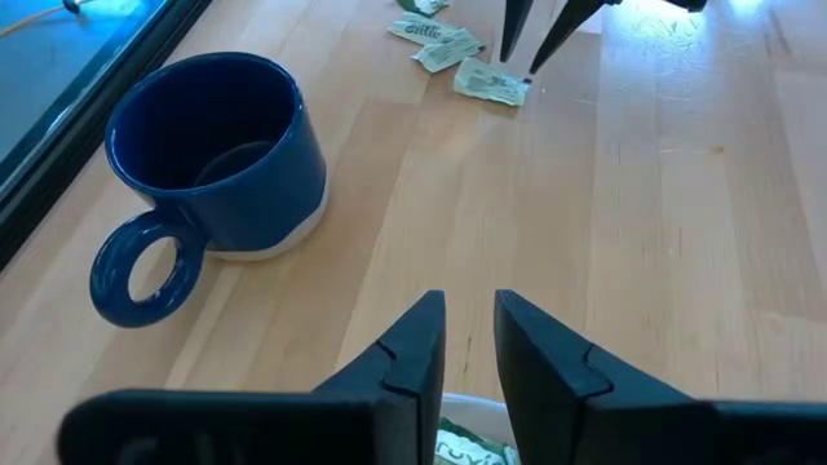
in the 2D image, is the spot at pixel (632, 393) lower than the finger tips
Yes
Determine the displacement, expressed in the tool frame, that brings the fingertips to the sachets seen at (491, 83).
5.3 centimetres to the right; 5.7 centimetres up; 28.6 centimetres forward
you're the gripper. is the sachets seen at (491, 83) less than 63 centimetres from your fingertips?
Yes
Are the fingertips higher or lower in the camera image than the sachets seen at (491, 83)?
Lower
